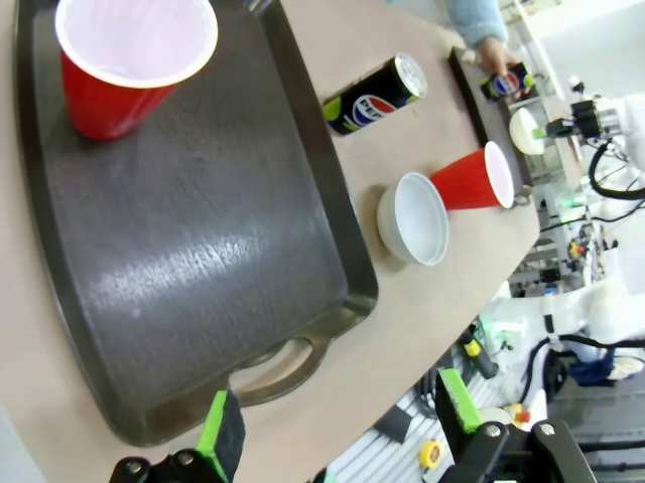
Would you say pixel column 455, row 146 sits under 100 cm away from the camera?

Yep

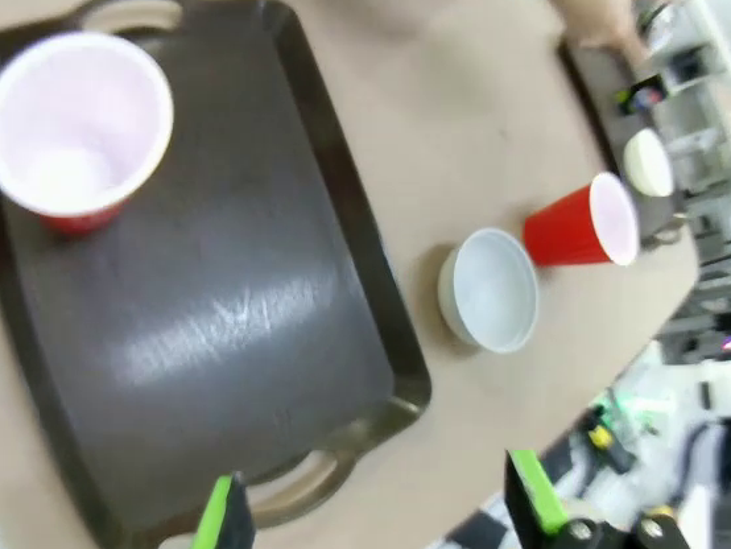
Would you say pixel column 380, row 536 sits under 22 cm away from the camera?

Nope

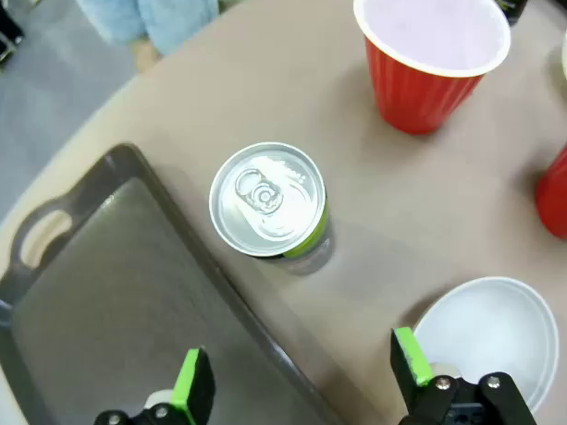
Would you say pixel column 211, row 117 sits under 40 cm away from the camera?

Yep

